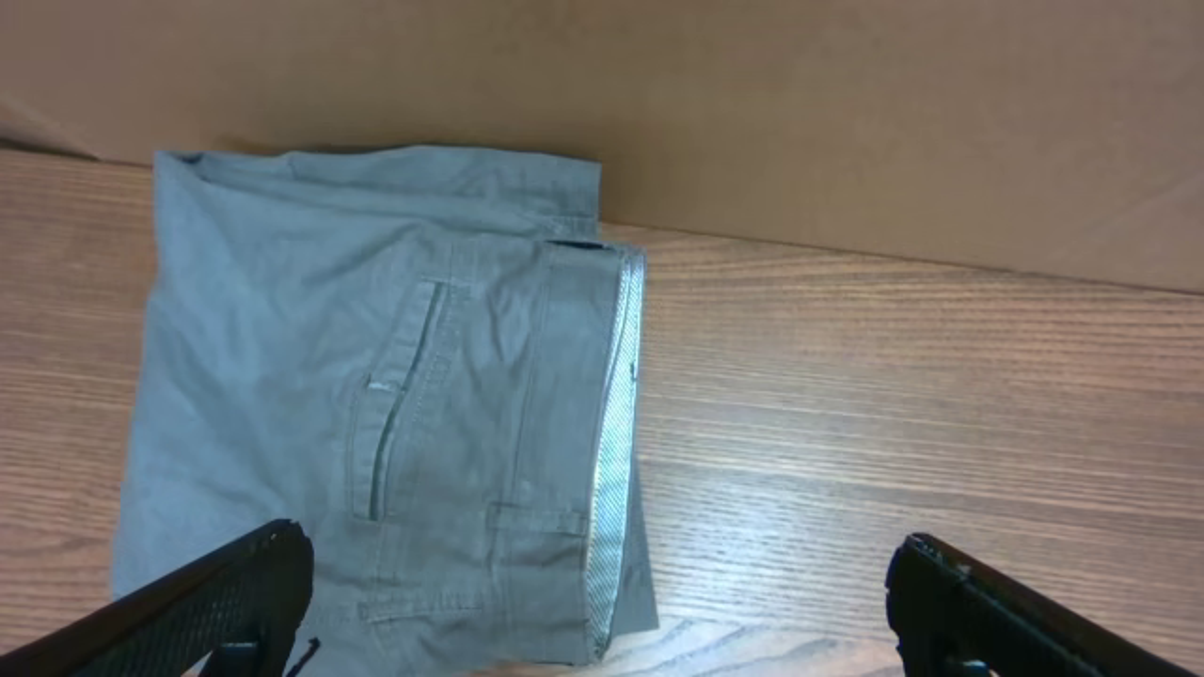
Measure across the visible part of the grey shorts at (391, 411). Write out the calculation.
True size: about 25.2 cm
Edge pixels: (135, 419), (635, 404)
Size in pixels = sqrt((635 - 135)^2 + (419 - 404)^2) = 500 px
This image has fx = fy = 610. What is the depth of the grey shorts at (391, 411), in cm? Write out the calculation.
Distance from the camera = focal length * true size / size in pixels = 610 * 25.2 / 500 = 30.7 cm
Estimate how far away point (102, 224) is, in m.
0.43
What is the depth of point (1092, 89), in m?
0.26
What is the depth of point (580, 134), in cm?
33.7
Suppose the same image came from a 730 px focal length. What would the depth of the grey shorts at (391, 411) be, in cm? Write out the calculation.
Distance from the camera = focal length * true size / size in pixels = 730 * 25.2 / 500 = 36.8 cm
